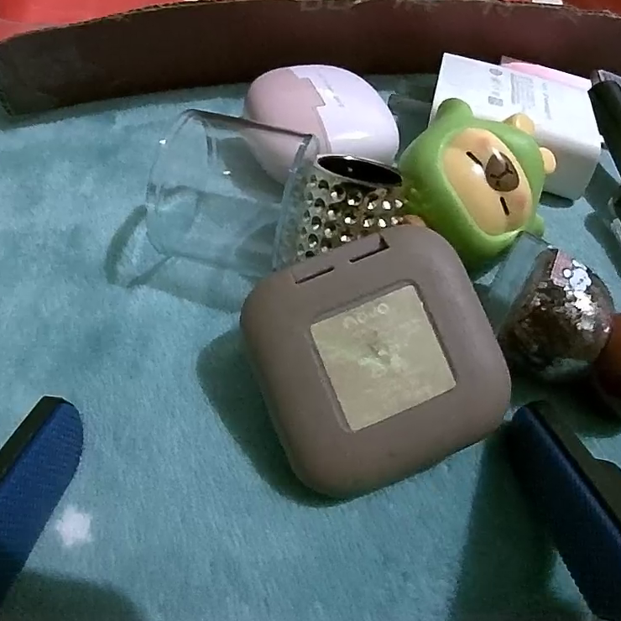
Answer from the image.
Operator: For the green bear toy to end up at the taupe square case at pixel (372,364), does it shift right or left?
Robot: left
Operator: The glitter bottle doesn't move. Which way, right or left, does the taupe square case at pixel (372,364) need to travel in the image to reach it?
Robot: right
Operator: Assuming the lilac case at pixel (321,112) stays put, should the taupe square case at pixel (372,364) be carried down or up in the picture to reach it?
Robot: up
Operator: To reach the lilac case at pixel (321,112), does the green bear toy need to go left or right, judging by the image?
Robot: left
Operator: relative to the green bear toy, is the taupe square case at pixel (372,364) down or up in the photo
Robot: down
